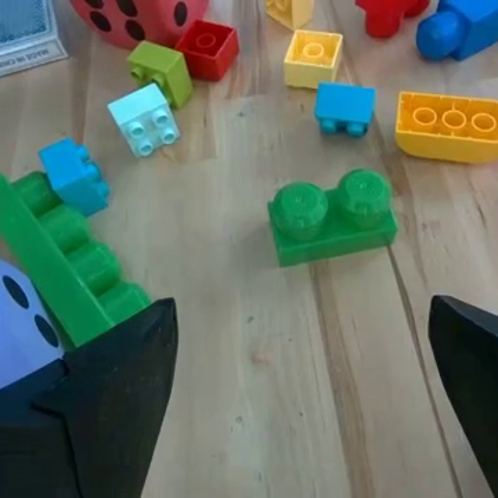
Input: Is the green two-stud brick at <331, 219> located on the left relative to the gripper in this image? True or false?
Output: false
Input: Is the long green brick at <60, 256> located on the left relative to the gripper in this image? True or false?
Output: true
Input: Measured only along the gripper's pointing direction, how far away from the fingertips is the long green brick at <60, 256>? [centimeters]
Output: approx. 11.0cm
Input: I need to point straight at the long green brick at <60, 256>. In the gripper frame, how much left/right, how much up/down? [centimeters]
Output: 11.6cm left, 2.5cm down
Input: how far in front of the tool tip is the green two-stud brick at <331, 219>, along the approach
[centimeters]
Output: approx. 12.1cm
